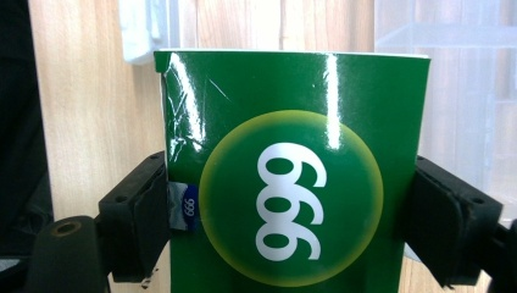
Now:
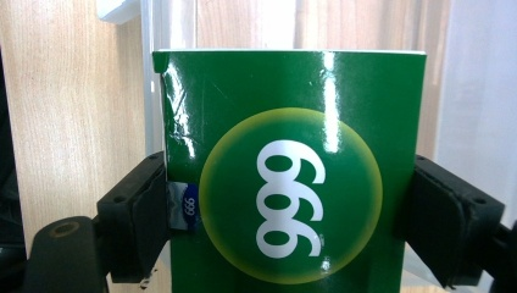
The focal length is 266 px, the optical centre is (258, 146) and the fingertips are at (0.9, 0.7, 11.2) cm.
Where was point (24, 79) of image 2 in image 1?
[58, 108]
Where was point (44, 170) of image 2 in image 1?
[73, 182]
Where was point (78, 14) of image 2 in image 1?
[102, 53]
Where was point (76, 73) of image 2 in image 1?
[99, 101]
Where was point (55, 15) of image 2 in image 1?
[83, 55]
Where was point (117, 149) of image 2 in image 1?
[134, 162]
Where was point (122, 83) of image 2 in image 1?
[138, 107]
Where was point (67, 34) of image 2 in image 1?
[92, 70]
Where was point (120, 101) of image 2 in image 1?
[136, 123]
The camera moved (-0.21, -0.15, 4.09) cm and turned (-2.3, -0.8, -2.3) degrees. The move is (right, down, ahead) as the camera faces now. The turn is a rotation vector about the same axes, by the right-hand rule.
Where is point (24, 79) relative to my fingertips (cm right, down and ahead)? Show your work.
Match in image 1: (58, 108)
Lens distortion: small
With the camera's turn undone = (58, 108) rotated by (2.3, 0.8, 2.3) degrees = (64, 90)
Shift in x = 64 − 24 = 40 px
Pixels from centre = 64 − 258 = -194 px
Depth = (focal length × move right − pixels from centre × move ahead) / shift = (266 × (-0.21) − (-194) × 4.09) / 40 = (-55.86 − (-793.46)) / 40 = 737.6 / 40 = 18.4 cm
Right of the camera = (x − centre x) × depth / focal length = (24 − 258) × 18.4 / 266 = -16.2 cm
Down from the camera = (y − centre y) × depth / focal length = (79 − 146) × 18.4 / 266 = -4.6 cm
From the fingertips = (right, down, depth) − fingertips = (-16.2, -4.6, 18.4) − (0.9, 0.7, 11.2) = (-17.1, -5.3, 7.2) cm
Between the fingers? no
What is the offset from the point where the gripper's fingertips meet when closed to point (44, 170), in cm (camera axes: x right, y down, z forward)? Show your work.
Match in image 1: (73, 182)
Lens distortion: small
With the camera's turn undone = (73, 182) rotated by (2.3, 0.8, 2.3) degrees = (78, 164)
Shift in x = 78 − 44 = 34 px
Pixels from centre = 78 − 258 = -180 px
Depth = (focal length × move right − pixels from centre × move ahead) / shift = (266 × (-0.21) − (-180) × 4.09) / 34 = (-55.86 − (-736.2)) / 34 = 680.34 / 34 = 20.0 cm
Right of the camera = (x − centre x) × depth / focal length = (44 − 258) × 20.0 / 266 = -16.1 cm
Down from the camera = (y − centre y) × depth / focal length = (170 − 146) × 20.0 / 266 = 1.8 cm
From the fingertips = (right, down, depth) − fingertips = (-16.1, 1.8, 20.0) − (0.9, 0.7, 11.2) = (-17.0, 1.1, 8.8) cm
Between the fingers? no
